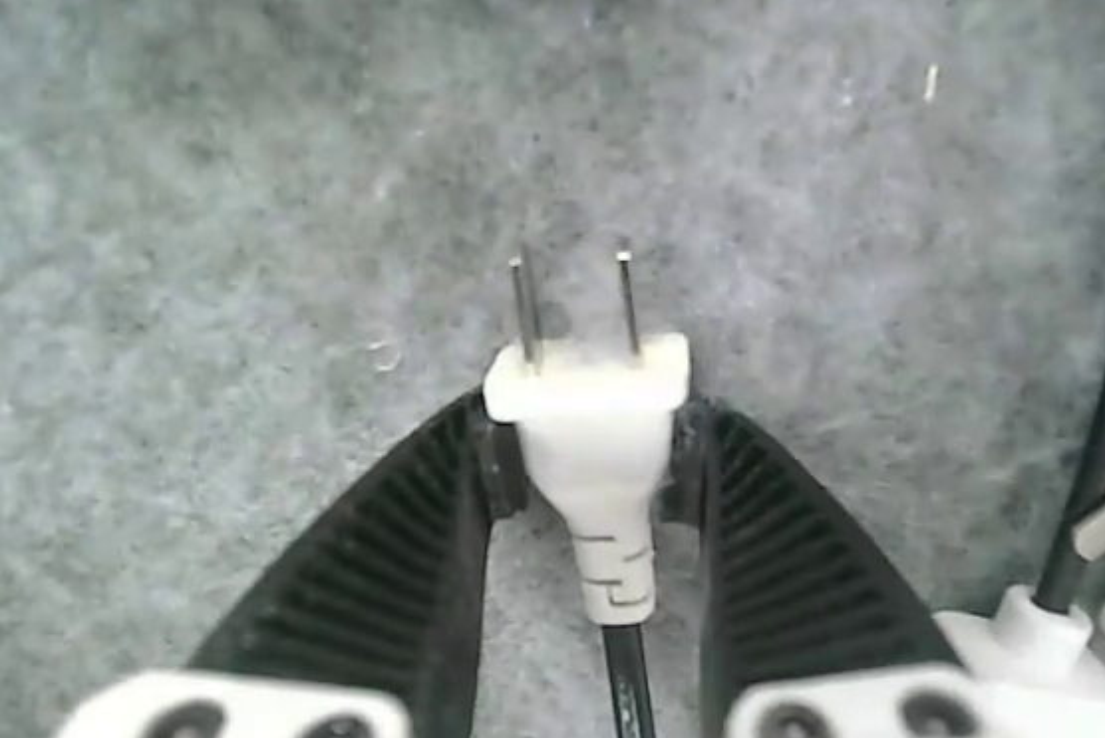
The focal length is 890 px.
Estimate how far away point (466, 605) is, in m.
0.09
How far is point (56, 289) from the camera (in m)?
0.11
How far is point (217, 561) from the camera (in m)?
0.12
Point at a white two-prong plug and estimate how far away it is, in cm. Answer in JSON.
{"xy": [589, 412], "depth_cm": 10.6}
